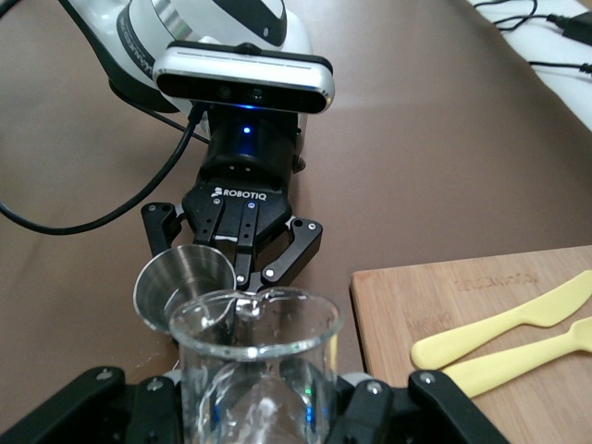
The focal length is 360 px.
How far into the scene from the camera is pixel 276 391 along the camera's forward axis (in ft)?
0.363

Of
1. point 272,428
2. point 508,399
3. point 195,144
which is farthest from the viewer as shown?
point 195,144

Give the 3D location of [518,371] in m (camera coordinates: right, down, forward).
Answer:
(0.151, 0.101, 0.243)

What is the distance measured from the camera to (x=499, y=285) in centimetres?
29.4

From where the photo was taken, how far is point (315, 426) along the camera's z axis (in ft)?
0.293

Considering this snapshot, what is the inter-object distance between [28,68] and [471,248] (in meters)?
0.841

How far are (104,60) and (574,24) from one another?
28.81 inches

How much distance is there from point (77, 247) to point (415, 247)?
353 mm

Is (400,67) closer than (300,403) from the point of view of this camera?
No

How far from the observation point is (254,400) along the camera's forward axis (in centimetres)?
10.8

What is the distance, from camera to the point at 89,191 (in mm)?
439

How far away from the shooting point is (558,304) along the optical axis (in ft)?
0.899

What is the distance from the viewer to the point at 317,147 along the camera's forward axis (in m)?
0.461

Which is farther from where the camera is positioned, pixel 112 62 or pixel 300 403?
pixel 112 62

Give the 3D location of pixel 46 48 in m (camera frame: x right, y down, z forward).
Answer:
(-0.532, -0.371, 0.750)

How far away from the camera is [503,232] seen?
35.0 cm

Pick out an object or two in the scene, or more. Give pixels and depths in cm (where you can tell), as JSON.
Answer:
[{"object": "beaker", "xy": [254, 362]}, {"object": "jigger", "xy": [186, 278], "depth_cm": 20.0}]

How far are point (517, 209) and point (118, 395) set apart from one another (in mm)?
391
